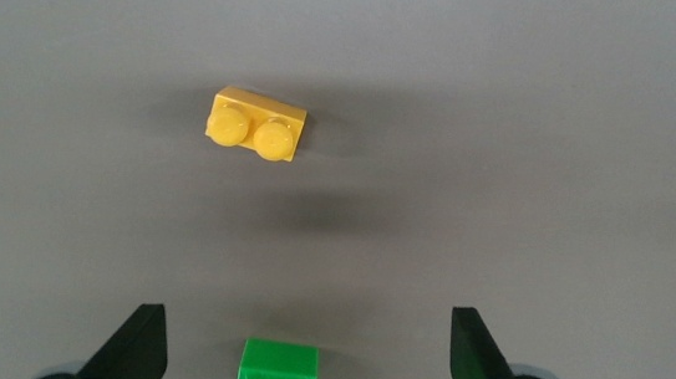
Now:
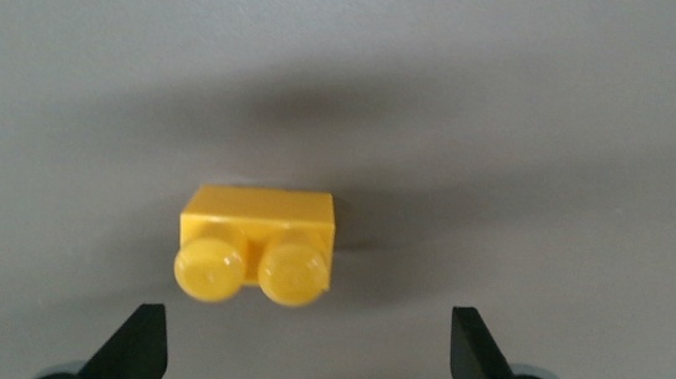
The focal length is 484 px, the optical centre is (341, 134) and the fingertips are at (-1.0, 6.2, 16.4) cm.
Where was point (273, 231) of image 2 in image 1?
[267, 116]
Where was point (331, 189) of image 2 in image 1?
[307, 108]
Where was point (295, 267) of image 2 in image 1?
[277, 137]
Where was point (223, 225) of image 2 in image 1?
[239, 105]
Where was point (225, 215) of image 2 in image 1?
[241, 101]
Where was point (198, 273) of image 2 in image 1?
[220, 126]
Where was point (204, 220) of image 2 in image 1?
[228, 100]
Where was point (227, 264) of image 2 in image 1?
[239, 125]
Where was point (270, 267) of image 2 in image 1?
[262, 134]
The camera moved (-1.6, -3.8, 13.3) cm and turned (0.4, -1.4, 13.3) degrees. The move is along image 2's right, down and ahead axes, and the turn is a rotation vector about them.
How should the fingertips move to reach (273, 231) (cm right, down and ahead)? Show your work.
Same point in image 1: (267, 116)
Lens distortion: small
Corrected for the turn = (267, 116) rotated by (-0.4, 1.4, -13.3) degrees = (277, 135)
Disparity in y = 135 - 231 = -96 px
Pixels from centre = 135 - 134 = 1 px
Depth = (focal length * move down - pixels from centre * move ahead) / disparity = (484 * (-3.8) - 1 * 13.3) / (-96) = (-1839.2 - 13.3) / (-96) = -1852.5 / (-96) = 19.3 cm
Right of the camera = (x - centre x) * depth / focal length = (273 - 341) * 19.3 / 484 = -2.7 cm
Down from the camera = (y - centre y) * depth / focal length = (231 - 134) * 19.3 / 484 = 3.9 cm
Offset = (right, down, depth) - fingertips = (-2.7, 3.9, 19.3) - (-1.0, 6.2, 16.4) = (-1.7, -2.3, 2.9) cm
Between the fingers? no
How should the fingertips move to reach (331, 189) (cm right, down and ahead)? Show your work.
Same point in image 1: (307, 108)
Lens distortion: small
Corrected for the turn = (307, 108) rotated by (-0.4, 1.4, -13.3) degrees = (314, 119)
Disparity in y = 119 - 189 = -70 px
Pixels from centre = 119 - 134 = -15 px
Depth = (focal length * move down - pixels from centre * move ahead) / disparity = (484 * (-3.8) - (-15) * 13.3) / (-70) = (-1839.2 - (-199.5)) / (-70) = -1639.7 / (-70) = 23.4 cm
Right of the camera = (x - centre x) * depth / focal length = (331 - 341) * 23.4 / 484 = -0.5 cm
Down from the camera = (y - centre y) * depth / focal length = (189 - 134) * 23.4 / 484 = 2.7 cm
Offset = (right, down, depth) - fingertips = (-0.5, 2.7, 23.4) - (-1.0, 6.2, 16.4) = (0.5, -3.5, 7.0) cm
Between the fingers? no
